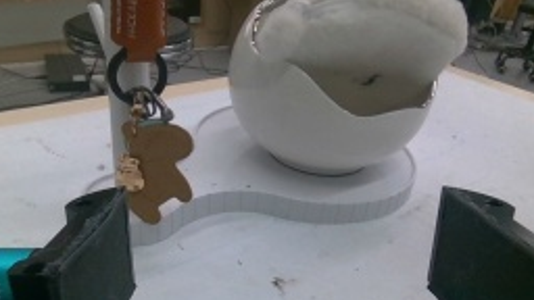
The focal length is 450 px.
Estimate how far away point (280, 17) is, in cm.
24.6
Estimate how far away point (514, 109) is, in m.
0.52
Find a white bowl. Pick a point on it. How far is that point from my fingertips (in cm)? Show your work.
Where the fingertips would meet: pixel (280, 242), depth ≈ 11.4 cm
White bowl: pixel (324, 140), depth ≈ 27.1 cm
Forward = object depth - fingertip depth = 27.1 - 11.4 = 15.7 cm
Right of the fingertips ≈ 3.9 cm
Down from the fingertips ≈ -5.1 cm
Total distance = sqrt(forward^2 + right^2 + down^2) = sqrt(15.7^2 + 3.9^2 + (-5.1)^2) = 17.0 cm
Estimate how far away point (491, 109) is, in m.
0.51
